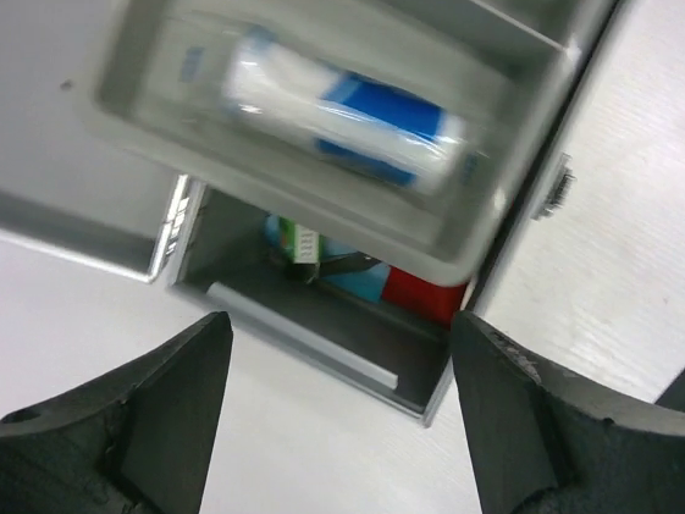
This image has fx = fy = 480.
Q1. How far is the spot at <115, 250> from me, looking through this camera?
[A] 14.4 cm [B] 61.5 cm [C] 6.9 cm [D] 29.7 cm
A1. D

Q2. How far is the spot at <98, 430> from me, looking through this camera?
[A] 3.7 cm [B] 6.7 cm [C] 1.2 cm [D] 2.1 cm
A2. B

Q3. How far is the spot at <484, 62> from me, looking through this camera?
[A] 17.5 cm [B] 25.3 cm [C] 12.1 cm [D] 8.3 cm
A3. A

